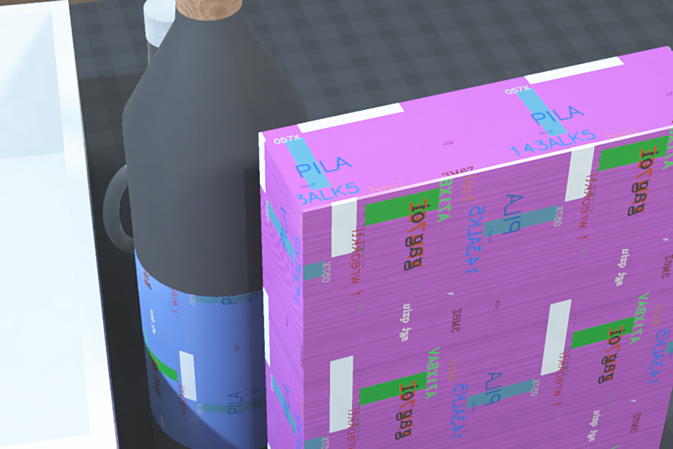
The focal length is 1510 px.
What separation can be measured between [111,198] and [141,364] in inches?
4.02

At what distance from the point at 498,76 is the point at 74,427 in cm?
45.5

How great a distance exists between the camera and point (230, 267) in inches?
28.59

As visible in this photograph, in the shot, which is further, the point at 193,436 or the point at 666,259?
the point at 193,436

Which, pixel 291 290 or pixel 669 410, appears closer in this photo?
pixel 291 290

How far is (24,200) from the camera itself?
3.384 feet

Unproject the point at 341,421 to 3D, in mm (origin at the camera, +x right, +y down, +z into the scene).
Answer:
(2, 91, 697)

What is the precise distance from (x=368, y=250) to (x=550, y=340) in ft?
0.417

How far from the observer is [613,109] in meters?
0.663

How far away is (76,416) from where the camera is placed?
2.893 feet

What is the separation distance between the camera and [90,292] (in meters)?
0.791

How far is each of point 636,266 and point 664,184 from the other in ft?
0.156

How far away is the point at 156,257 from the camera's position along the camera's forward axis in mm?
736

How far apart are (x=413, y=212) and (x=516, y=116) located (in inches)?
2.69

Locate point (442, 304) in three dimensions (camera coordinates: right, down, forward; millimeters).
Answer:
(47, 36, 672)

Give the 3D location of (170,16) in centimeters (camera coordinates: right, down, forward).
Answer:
(-8.7, -10.8, 79.0)

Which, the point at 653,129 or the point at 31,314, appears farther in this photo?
the point at 31,314

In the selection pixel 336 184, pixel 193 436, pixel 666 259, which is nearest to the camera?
pixel 336 184

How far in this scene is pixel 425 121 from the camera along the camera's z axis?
65.5 centimetres

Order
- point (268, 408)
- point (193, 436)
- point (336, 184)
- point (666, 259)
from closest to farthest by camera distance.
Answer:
1. point (336, 184)
2. point (666, 259)
3. point (268, 408)
4. point (193, 436)

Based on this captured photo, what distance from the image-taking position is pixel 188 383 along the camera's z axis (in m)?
0.782

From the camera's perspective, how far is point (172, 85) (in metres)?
0.684

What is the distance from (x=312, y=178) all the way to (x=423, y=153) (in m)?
0.049
